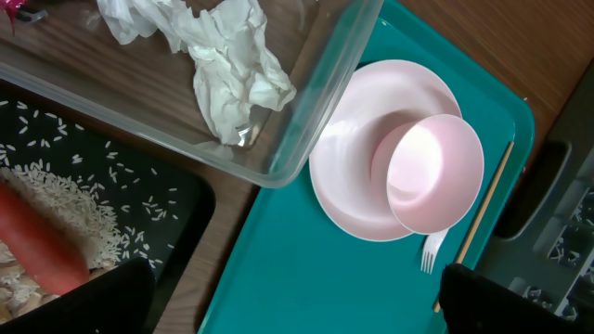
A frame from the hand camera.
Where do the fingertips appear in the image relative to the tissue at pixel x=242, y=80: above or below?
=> In the image, the fingertips are below the tissue at pixel x=242, y=80.
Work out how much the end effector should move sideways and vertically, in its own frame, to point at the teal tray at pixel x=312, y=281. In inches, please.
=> In gripper coordinates, pointing the fingers straight at the teal tray at pixel x=312, y=281 calls for a shift of 0.6 in right and 7.2 in down.
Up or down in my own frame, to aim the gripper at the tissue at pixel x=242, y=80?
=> In the tool frame, the vertical direction toward the tissue at pixel x=242, y=80 is up.
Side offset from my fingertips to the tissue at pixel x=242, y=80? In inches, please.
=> About 1.9 in left.
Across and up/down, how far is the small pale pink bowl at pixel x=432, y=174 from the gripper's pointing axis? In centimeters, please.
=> Move the gripper 15.4 cm right and 8.7 cm down.
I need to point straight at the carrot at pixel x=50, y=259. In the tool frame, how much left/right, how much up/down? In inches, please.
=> To line the gripper up with the carrot at pixel x=50, y=259 in its own frame, it should move 7.3 in left and 3.5 in down.
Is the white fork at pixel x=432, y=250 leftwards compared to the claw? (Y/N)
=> N
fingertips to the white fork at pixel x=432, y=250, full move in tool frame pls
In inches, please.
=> In the tool frame, the offset from the fingertips to the white fork at pixel x=432, y=250 is 6.4 in right, 7.0 in down and 8.4 in forward.
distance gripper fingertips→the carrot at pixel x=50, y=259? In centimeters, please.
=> It's 23.0 cm.
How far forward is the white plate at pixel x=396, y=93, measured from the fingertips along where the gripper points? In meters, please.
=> Around 0.249 m to go.
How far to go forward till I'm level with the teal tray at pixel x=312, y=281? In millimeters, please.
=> 169 mm along the approach axis.
